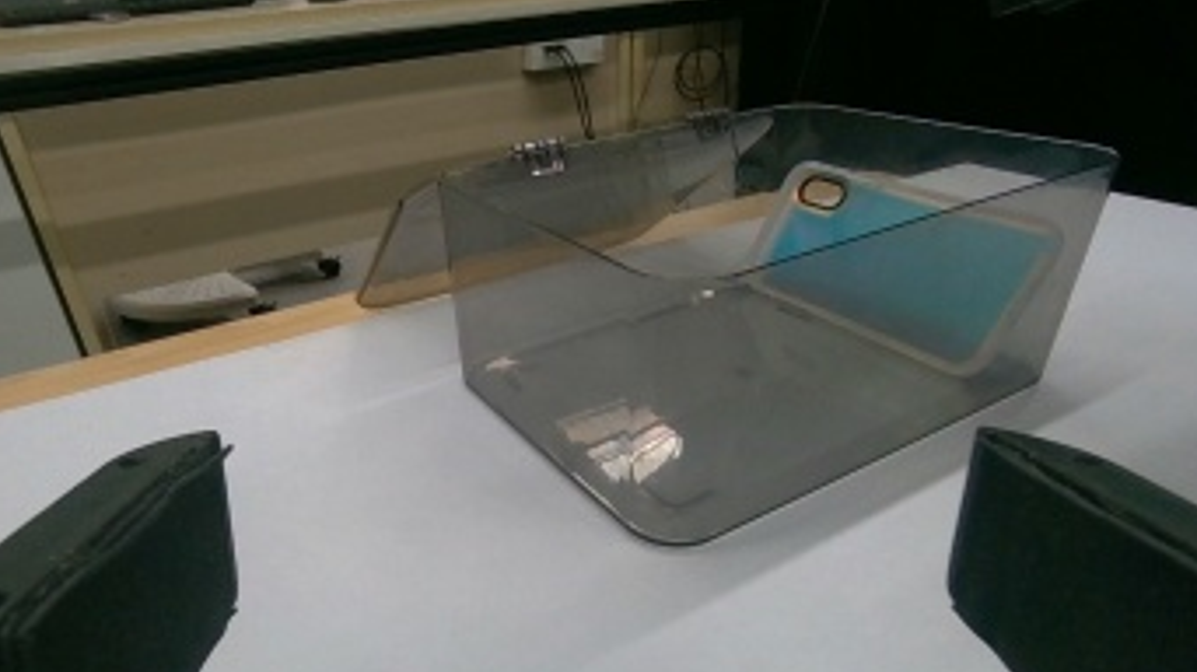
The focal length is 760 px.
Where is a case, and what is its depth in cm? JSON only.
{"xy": [761, 285], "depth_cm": 21.5}
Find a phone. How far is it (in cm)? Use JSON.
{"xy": [897, 264], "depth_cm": 24.1}
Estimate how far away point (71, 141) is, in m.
1.185
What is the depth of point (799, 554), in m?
0.251
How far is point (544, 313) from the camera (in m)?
0.267
